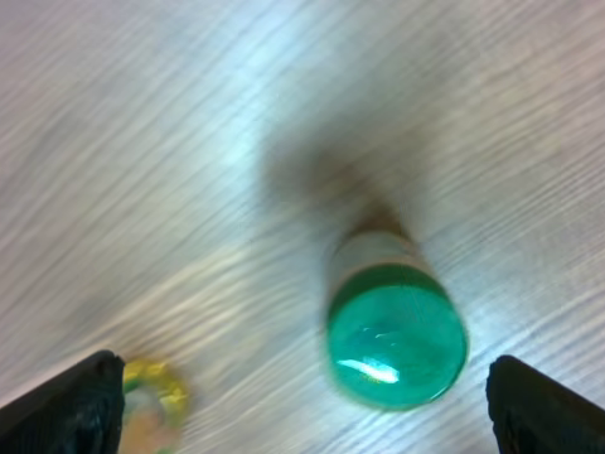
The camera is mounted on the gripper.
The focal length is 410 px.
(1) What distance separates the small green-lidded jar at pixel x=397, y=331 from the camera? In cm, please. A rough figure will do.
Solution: around 18 cm
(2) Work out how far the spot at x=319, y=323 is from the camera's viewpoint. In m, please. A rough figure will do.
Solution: around 0.28 m
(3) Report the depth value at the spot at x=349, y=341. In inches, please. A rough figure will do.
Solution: around 7 in
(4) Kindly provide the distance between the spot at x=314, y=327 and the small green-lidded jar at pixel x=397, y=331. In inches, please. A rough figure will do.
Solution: around 4 in
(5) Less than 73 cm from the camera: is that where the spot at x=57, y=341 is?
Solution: yes
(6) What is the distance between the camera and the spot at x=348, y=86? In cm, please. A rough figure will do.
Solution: around 24 cm
